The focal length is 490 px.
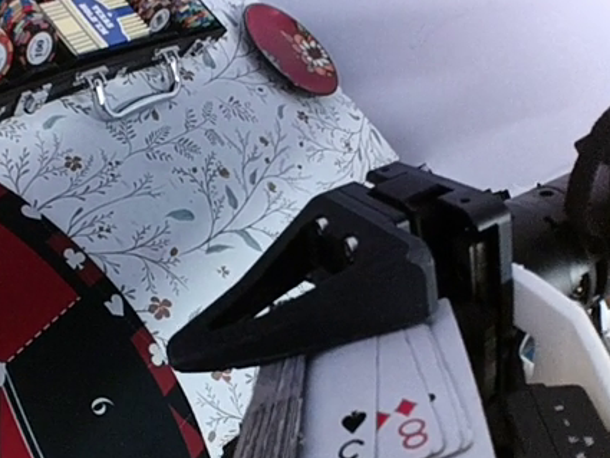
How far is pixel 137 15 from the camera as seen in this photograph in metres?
0.404

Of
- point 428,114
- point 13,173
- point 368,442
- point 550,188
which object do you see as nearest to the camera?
point 368,442

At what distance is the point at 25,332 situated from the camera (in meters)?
0.246

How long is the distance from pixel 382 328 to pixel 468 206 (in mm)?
42

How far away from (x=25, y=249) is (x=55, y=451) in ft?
0.409

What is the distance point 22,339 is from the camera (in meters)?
0.242

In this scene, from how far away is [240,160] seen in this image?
1.497ft

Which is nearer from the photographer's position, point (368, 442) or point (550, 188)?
point (368, 442)

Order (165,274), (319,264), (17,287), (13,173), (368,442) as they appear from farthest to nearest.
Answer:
(165,274) > (13,173) > (17,287) > (319,264) > (368,442)

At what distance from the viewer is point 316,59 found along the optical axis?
2.149ft

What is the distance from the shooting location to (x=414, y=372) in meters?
0.115

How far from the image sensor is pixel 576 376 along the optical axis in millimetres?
110

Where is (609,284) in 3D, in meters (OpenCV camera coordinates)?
(0.121, 0.020, 0.168)

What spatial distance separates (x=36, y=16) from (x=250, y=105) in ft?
0.825

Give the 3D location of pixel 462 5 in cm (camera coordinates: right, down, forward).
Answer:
(22.8, -31.6, 62.4)

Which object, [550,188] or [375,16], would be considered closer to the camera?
[550,188]

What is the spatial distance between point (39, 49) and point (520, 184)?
68.9cm

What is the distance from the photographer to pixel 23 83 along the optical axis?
0.282m

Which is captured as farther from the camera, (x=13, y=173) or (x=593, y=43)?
(x=593, y=43)

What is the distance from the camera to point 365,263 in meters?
0.131

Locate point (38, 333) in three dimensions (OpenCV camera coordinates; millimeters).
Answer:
(-155, 61, 251)

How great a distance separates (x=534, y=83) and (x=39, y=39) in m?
0.633

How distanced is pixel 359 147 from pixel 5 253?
0.478m
